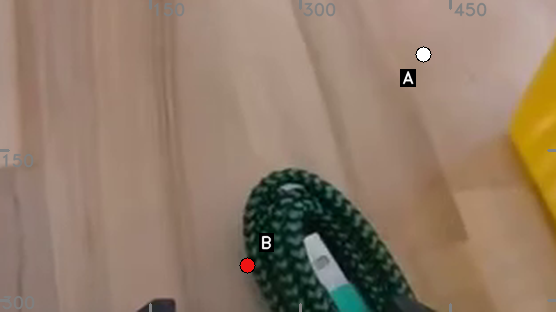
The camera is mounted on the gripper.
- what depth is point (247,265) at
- 11.9 centimetres
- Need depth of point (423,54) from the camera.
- 16.1 centimetres
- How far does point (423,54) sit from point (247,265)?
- 7.9 centimetres
